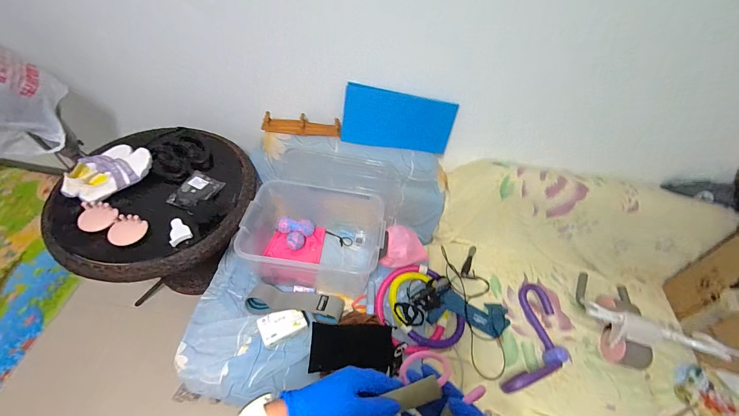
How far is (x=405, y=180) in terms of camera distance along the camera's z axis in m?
1.173

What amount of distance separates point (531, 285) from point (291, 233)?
92.9 cm

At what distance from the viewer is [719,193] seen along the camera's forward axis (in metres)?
1.105

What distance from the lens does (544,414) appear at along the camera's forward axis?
0.940m

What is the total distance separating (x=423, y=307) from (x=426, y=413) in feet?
2.423

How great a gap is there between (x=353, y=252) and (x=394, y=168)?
36.4 centimetres

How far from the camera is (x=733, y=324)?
1032 mm

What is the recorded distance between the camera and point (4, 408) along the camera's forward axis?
45.41 inches

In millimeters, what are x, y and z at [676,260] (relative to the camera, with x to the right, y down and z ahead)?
(1166, 199, 1203)

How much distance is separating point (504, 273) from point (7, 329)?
77.72 inches

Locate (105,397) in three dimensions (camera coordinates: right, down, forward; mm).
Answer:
(-1092, 782, 1311)

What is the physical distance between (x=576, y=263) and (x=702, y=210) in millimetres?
430

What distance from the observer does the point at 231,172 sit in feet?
3.652

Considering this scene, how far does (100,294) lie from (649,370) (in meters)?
2.152

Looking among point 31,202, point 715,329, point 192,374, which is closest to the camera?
point 192,374

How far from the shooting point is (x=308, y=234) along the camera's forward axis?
1246 mm

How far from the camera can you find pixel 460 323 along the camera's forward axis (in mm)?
1099

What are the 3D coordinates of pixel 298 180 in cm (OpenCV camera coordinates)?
(-28.2, -10.8, 126.2)

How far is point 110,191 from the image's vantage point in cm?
98.2

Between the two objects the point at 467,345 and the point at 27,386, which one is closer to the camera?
the point at 467,345

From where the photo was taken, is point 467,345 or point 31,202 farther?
point 31,202

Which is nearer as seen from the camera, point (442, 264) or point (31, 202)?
point (442, 264)

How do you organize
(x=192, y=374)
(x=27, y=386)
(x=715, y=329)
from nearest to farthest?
1. (x=192, y=374)
2. (x=715, y=329)
3. (x=27, y=386)
